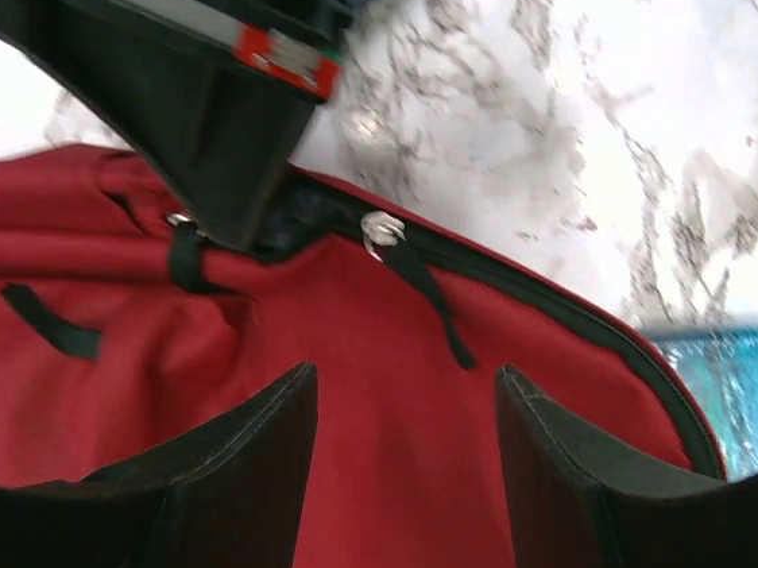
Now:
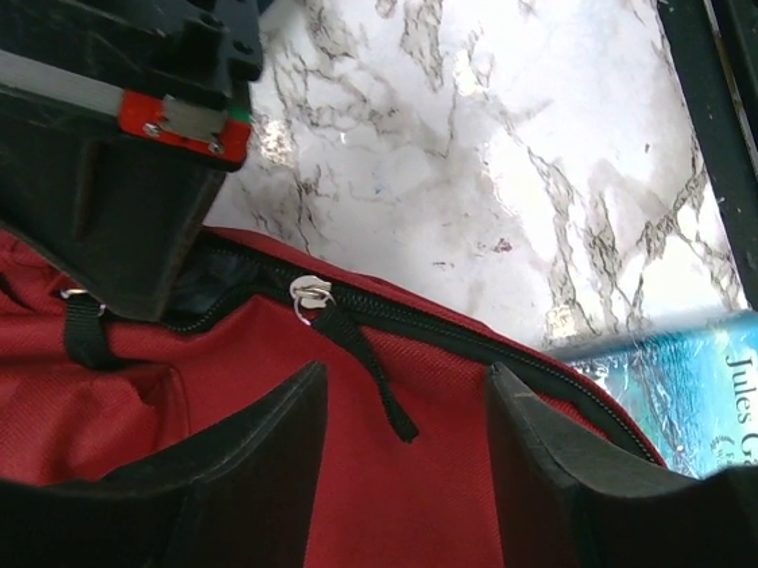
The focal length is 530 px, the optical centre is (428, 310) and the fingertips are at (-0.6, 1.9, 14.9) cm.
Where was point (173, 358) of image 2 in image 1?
[255, 286]
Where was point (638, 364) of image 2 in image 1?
[714, 355]
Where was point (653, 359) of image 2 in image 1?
[730, 351]
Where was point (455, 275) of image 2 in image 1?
[537, 248]
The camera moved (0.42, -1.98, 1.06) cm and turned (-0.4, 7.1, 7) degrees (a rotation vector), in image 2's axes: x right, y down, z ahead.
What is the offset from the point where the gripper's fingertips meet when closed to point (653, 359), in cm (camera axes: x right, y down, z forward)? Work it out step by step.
Match in image 1: (730, 351)
Lens distortion: small
With the camera's turn undone = (730, 351) rotated by (0.4, -7.1, -7) degrees = (651, 314)
Disparity in y = 314 - 359 = -45 px
Pixels from centre = 314 - 310 = 4 px
Depth = (focal length * move down - pixels from centre * move ahead) / disparity = (530 * (-1.98) - 4 * 1.06) / (-45) = (-1049.4 - 4.24) / (-45) = -1053.64 / (-45) = 23.4 cm
Right of the camera = (x - centre x) * depth / focal length = (653 - 428) * 23.4 / 530 = 9.9 cm
Down from the camera = (y - centre y) * depth / focal length = (359 - 310) * 23.4 / 530 = 2.2 cm
Offset = (right, down, depth) - fingertips = (9.9, 2.2, 23.4) - (-0.6, 1.9, 14.9) = (10.5, 0.3, 8.5) cm
Between the fingers? no
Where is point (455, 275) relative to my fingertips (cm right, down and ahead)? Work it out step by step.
Match in image 1: (537, 248)
Lens distortion: small
With the camera's turn undone = (537, 248) rotated by (0.4, -7.1, -7) degrees = (462, 237)
Disparity in y = 237 - 275 = -38 px
Pixels from centre = 237 - 310 = -73 px
Depth = (focal length * move down - pixels from centre * move ahead) / disparity = (530 * (-1.98) - (-73) * 1.06) / (-38) = (-1049.4 - (-77.38)) / (-38) = -972.02 / (-38) = 25.6 cm
Right of the camera = (x - centre x) * depth / focal length = (455 - 428) * 25.6 / 530 = 1.3 cm
Down from the camera = (y - centre y) * depth / focal length = (275 - 310) * 25.6 / 530 = -1.7 cm
Offset = (right, down, depth) - fingertips = (1.3, -1.7, 25.6) - (-0.6, 1.9, 14.9) = (1.9, -3.6, 10.7) cm
Between the fingers? no
